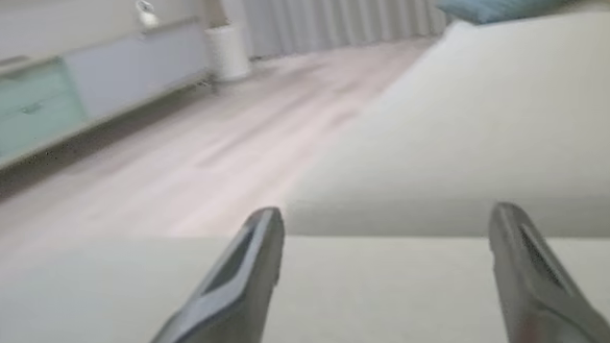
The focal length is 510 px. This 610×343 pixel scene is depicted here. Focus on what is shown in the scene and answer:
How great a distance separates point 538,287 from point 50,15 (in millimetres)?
3213

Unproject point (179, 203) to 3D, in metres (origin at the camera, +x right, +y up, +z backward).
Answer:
(-0.406, -0.108, -1.773)

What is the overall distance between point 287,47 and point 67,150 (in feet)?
6.654

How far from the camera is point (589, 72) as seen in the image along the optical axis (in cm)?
84.7

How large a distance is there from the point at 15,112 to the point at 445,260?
7.761 feet

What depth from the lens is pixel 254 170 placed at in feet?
6.284

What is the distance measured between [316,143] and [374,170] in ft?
4.372

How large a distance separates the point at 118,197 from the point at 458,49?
135.1 cm

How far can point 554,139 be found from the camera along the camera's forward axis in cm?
61.9

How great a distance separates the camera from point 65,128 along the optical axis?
2.533m

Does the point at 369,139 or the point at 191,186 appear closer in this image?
the point at 369,139

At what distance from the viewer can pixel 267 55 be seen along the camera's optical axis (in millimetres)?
4464

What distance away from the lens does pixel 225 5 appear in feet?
13.388

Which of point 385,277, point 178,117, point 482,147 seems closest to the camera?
point 385,277

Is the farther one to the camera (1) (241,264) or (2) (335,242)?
(2) (335,242)

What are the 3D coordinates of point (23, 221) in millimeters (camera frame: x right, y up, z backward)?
(-1011, -184, -2011)

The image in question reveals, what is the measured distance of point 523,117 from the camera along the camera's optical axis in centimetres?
69.9

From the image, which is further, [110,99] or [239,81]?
[239,81]

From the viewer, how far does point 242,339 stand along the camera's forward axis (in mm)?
85

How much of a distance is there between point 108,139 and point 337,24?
1.986m

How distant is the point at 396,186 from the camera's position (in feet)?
2.149

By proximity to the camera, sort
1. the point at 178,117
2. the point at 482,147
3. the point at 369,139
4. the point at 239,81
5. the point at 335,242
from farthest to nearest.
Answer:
the point at 239,81, the point at 178,117, the point at 369,139, the point at 482,147, the point at 335,242

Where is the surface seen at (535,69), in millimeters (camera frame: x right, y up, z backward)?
(432, 193, -919)
